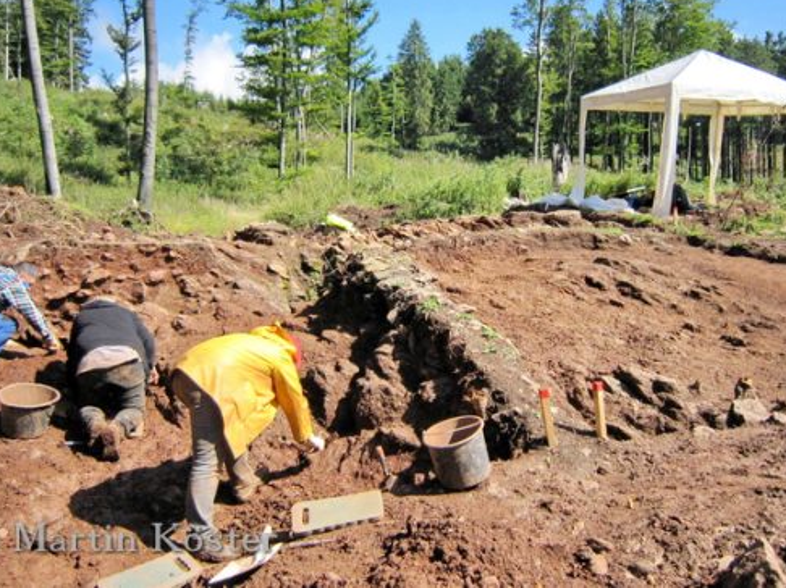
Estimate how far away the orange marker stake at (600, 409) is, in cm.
406.2
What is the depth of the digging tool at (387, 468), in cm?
394.3
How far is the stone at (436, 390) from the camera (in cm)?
434.8
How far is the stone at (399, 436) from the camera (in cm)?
413.7
